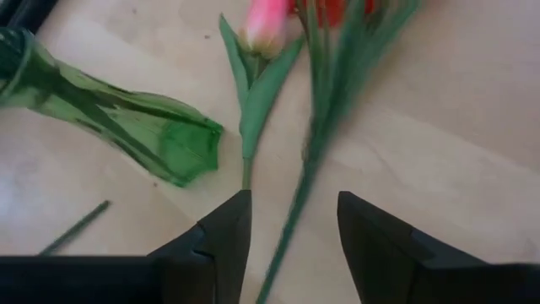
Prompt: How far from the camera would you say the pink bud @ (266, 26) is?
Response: 0.19 meters

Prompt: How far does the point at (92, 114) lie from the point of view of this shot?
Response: 0.13 meters

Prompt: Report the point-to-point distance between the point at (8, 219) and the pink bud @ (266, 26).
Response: 0.33 meters

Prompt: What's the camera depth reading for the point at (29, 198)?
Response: 0.28 meters

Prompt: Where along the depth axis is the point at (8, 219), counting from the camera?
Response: 0.28 meters

